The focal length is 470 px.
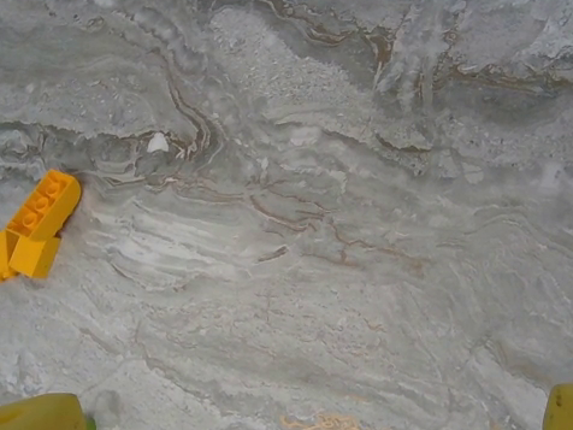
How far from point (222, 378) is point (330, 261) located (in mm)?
116

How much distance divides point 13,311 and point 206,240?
203 millimetres

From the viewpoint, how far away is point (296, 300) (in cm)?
32.9

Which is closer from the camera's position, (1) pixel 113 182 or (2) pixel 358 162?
(2) pixel 358 162

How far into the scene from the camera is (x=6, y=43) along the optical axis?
51.7 centimetres

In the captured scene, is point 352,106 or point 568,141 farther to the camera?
point 352,106

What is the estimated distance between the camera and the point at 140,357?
36.7cm

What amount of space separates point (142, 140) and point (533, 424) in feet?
1.185

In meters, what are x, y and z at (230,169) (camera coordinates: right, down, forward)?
(-0.044, -0.036, 0.375)

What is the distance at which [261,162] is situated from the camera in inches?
14.40

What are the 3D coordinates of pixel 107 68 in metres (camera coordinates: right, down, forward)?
(-0.167, -0.137, 0.452)

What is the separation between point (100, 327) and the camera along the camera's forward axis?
38.7 cm

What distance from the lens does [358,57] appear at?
1.166 ft

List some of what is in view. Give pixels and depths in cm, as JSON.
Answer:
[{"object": "loose orange legos", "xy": [31, 227], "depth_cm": 40.3}]

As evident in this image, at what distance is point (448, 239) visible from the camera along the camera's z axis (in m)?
0.300

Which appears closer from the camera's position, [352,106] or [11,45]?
[352,106]

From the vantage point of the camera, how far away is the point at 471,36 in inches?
12.81

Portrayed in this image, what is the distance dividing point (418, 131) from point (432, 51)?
2.41 inches
